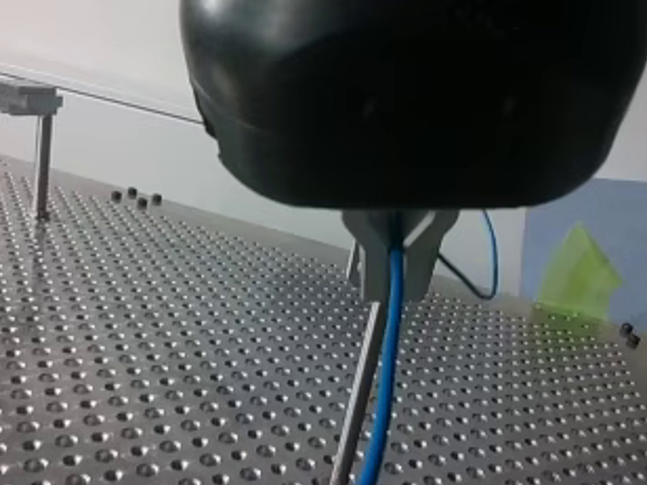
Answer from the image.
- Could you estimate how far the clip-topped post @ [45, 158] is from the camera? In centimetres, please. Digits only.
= 55.9
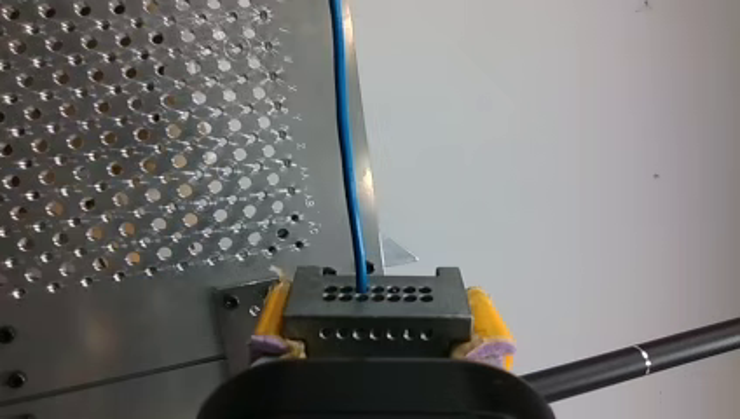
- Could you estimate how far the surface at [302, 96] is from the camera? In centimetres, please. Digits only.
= 37.1
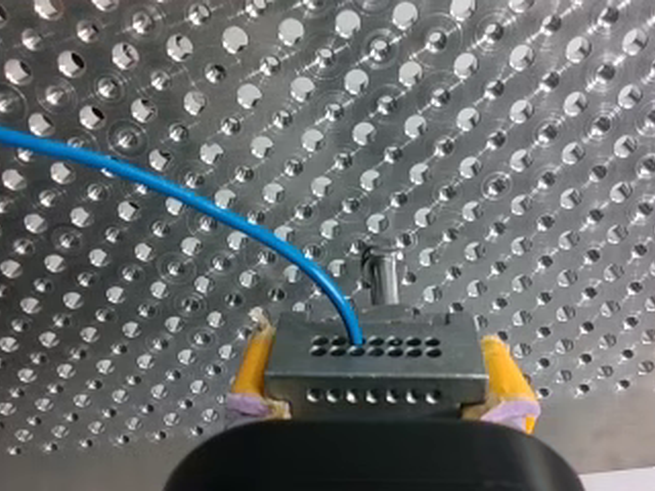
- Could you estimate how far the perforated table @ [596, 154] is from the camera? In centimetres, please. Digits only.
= 23.8
